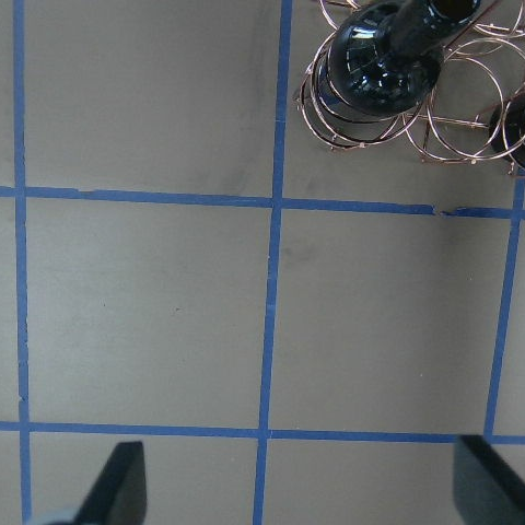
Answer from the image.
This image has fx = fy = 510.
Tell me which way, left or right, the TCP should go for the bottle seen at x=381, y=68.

Right, that's it.

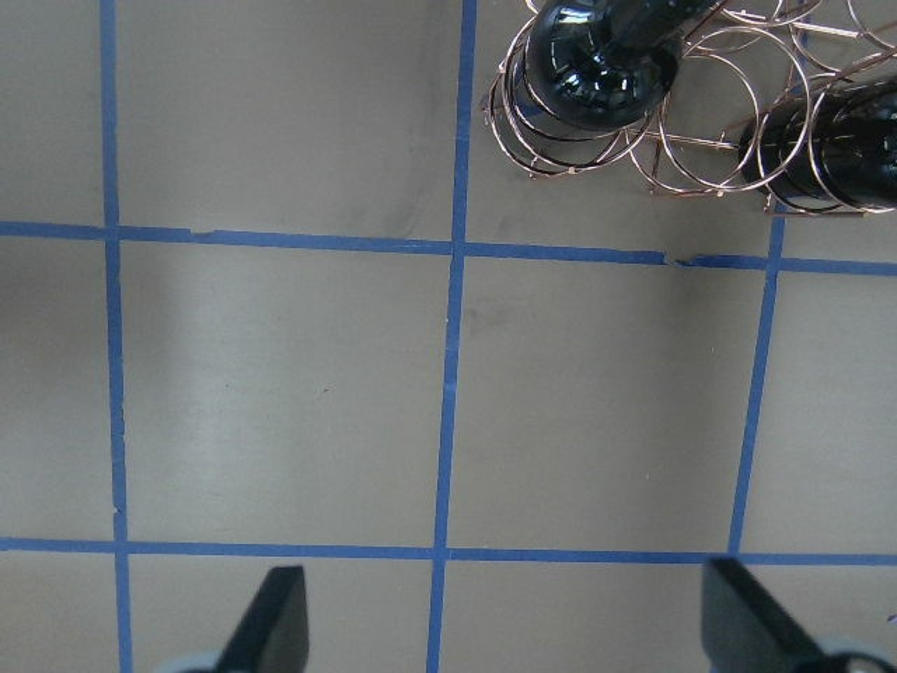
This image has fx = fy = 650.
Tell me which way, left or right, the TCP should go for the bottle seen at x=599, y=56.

Right, that's it.

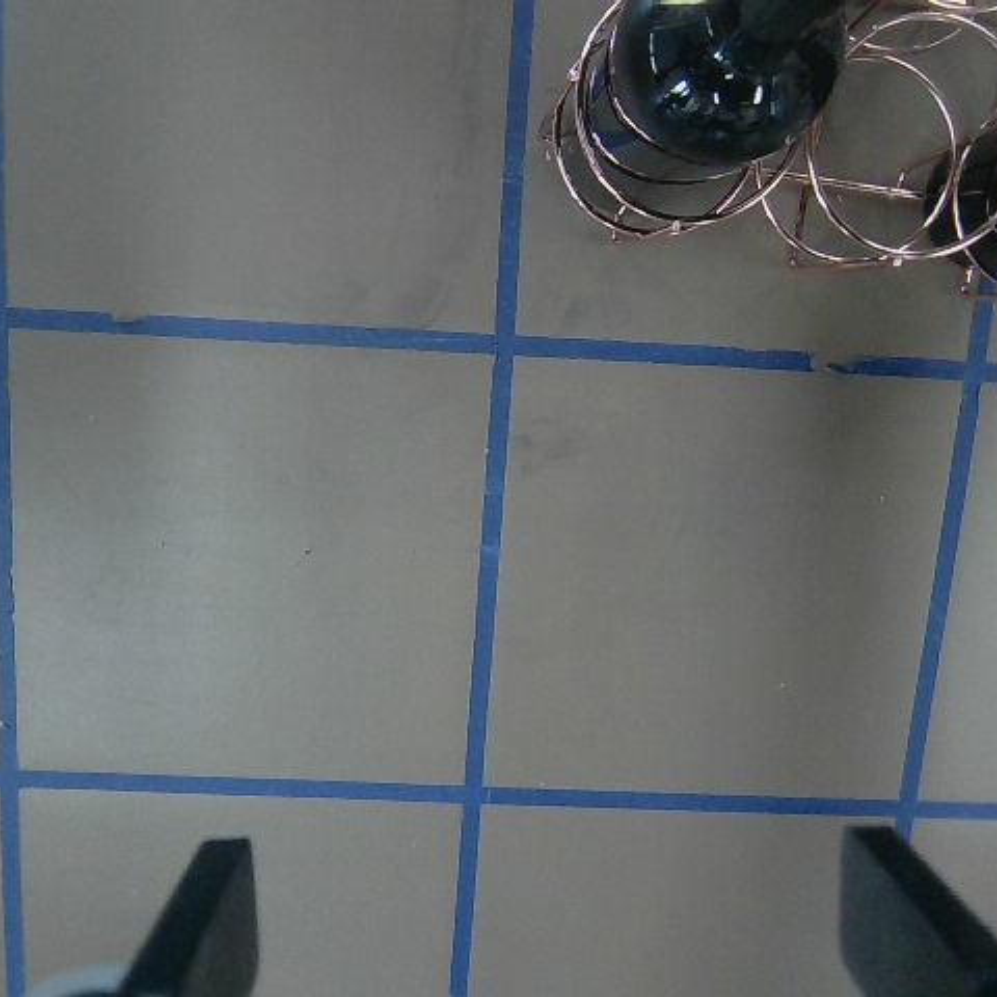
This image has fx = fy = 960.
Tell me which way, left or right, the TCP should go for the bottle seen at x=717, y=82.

Right, that's it.

